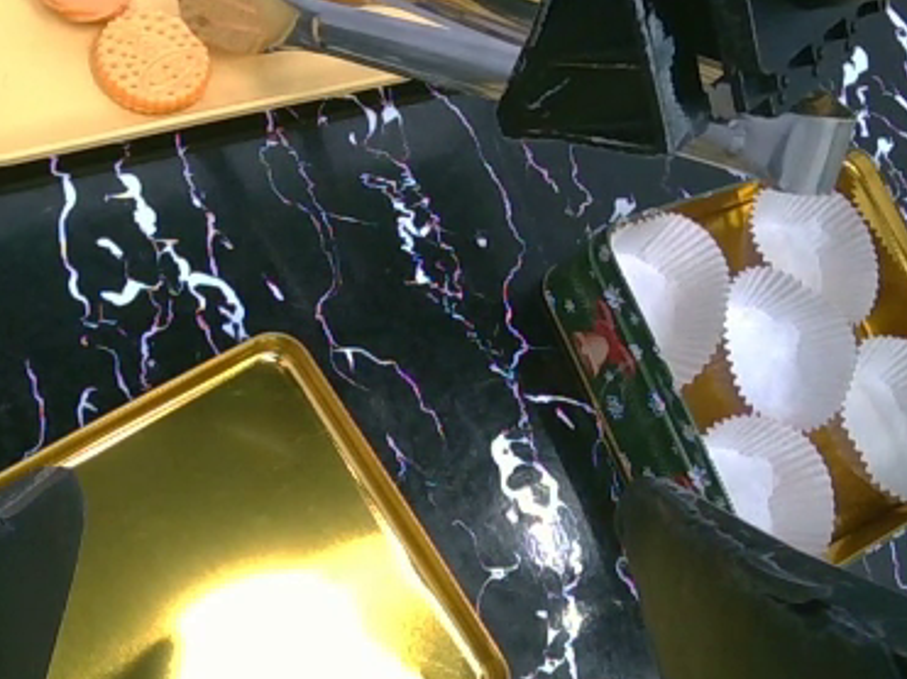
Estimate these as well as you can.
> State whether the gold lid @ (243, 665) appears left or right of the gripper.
left
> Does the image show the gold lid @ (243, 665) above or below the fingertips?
below
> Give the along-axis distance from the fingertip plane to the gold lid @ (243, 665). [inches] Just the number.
2.6
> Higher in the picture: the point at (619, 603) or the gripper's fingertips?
the gripper's fingertips
